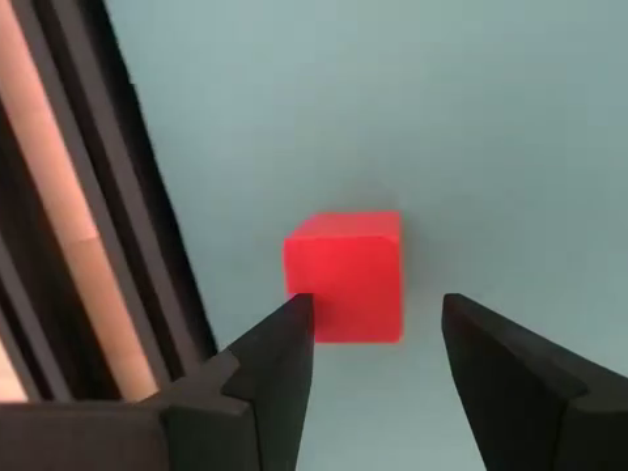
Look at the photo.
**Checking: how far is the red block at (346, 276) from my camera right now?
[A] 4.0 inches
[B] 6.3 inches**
A

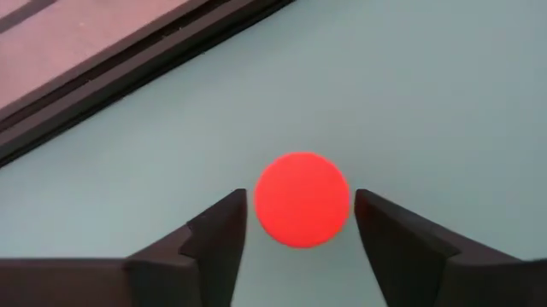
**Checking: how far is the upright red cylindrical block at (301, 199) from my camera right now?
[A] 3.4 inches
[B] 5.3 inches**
A

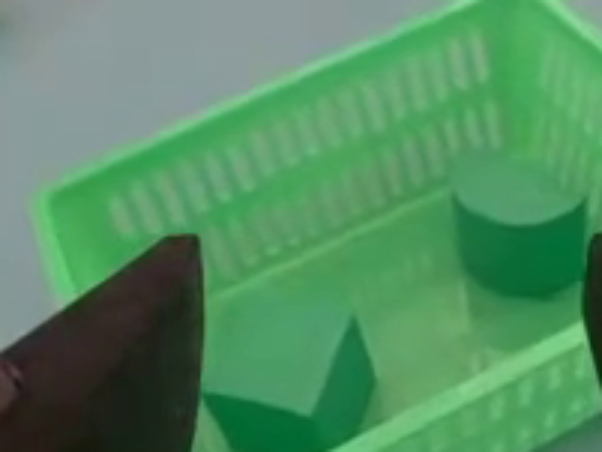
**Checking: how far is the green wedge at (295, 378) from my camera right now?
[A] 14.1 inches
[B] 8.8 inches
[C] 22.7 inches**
B

